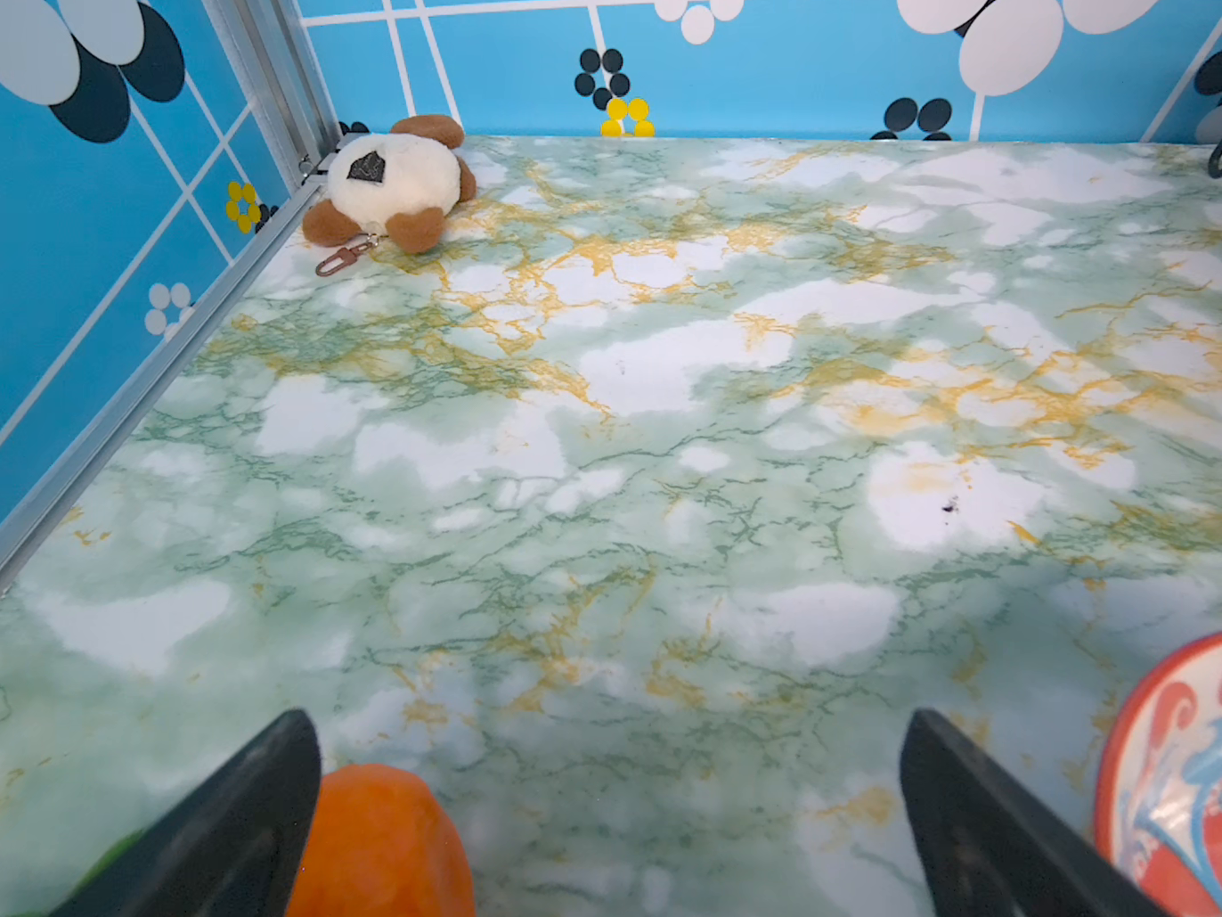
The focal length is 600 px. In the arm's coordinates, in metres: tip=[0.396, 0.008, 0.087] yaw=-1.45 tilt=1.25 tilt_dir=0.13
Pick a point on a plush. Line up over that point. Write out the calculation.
Plush: pixel (399, 176)
Spot straight below the gripper: (611, 854)
Gap right in the picture ≈ -0.103 m
Gap up in the picture ≈ 0.266 m
Picture right, in the arm's axes = (cos(yaw), sin(yaw)) = (cos(-1.45), sin(-1.45)) = (0.121, -0.993)
Picture up, in the arm's axes = (-sin(yaw), cos(yaw)) = (0.993, 0.121)
Move = gap right · picture right + gap up · picture up = -0.103 · (0.121, -0.993) + 0.266 · (0.993, 0.121) = (0.252, 0.134) m
New position = tip + move = (0.396, 0.008) + (0.252, 0.134) = (0.648, 0.142) m
Distance to move = √(0.252² + 0.134²) = 0.285 m
Lined up already (within 0.02 m)? 0.285 ≥ 0.02, so no
